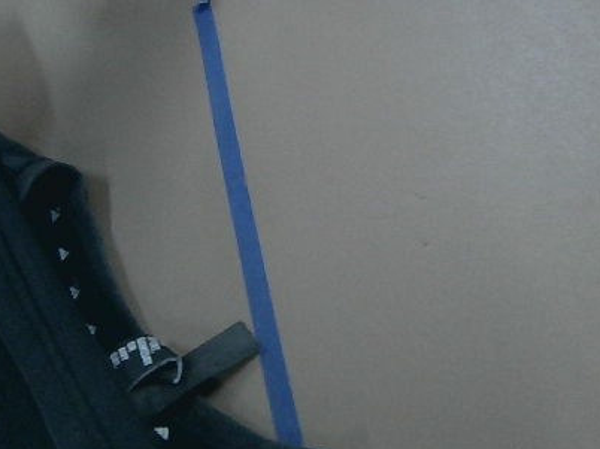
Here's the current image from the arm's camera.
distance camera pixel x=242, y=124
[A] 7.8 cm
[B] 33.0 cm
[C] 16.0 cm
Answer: [B]
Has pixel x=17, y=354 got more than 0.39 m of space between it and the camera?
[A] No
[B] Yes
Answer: [A]
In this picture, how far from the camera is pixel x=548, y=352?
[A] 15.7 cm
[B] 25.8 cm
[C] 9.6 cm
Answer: [B]
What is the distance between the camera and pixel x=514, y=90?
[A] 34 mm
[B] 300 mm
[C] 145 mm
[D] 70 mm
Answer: [B]
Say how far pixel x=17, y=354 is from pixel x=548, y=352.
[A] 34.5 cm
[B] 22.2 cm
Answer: [B]
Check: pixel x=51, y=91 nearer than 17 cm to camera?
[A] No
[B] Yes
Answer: [A]
